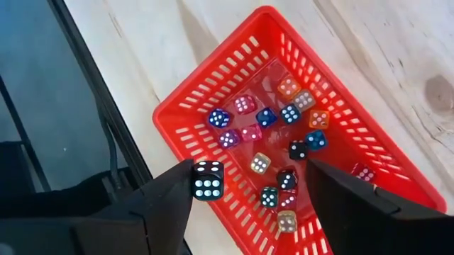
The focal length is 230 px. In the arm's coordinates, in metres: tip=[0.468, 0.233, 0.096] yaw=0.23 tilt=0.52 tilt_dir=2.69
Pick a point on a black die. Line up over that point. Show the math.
Black die: at (206, 180)
Where the gripper would land: (286, 146)
Offset right in the image ≈ -0.015 m
Offset up in the image ≈ -0.004 m
Image right, in the arm's axes = (cos(yaw), sin(yaw)) = (cos(0.23), sin(0.23)) = (0.974, 0.228)
Image up, in the arm's axes = (-sin(yaw), cos(yaw)) = (-0.228, 0.974)
Move = offset right × image right + offset up × image up = -0.015 × (0.974, 0.228) + (-0.004) × (-0.228, 0.974) = (-0.014, -0.007) m
Target = tip + move = (0.468, 0.233) + (-0.014, -0.007) = (0.454, 0.226) m
Distance to move = √((-0.014)² + (-0.007)²) = 0.016 m
Already lined up (within 0.02 m)? 0.016 < 0.02, so yes
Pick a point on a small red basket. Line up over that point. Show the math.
Small red basket: at (234, 92)
Where the gripper would land: (286, 146)
Offset right in the image ≈ -0.047 m
Offset up in the image ≈ 0.046 m
Image right, in the arm's axes = (cos(yaw), sin(yaw)) = (cos(0.23), sin(0.23)) = (0.974, 0.228)
Image up, in the arm's axes = (-sin(yaw), cos(yaw)) = (-0.228, 0.974)
Move = offset right × image right + offset up × image up = -0.047 × (0.974, 0.228) + 0.046 × (-0.228, 0.974) = (-0.056, 0.034) m
Target = tip + move = (0.468, 0.233) + (-0.056, 0.034) = (0.412, 0.267) m
Distance to move = √((-0.056)² + 0.034²) = 0.066 m
Already lined up (within 0.02 m)? 0.066 ≥ 0.02, so no
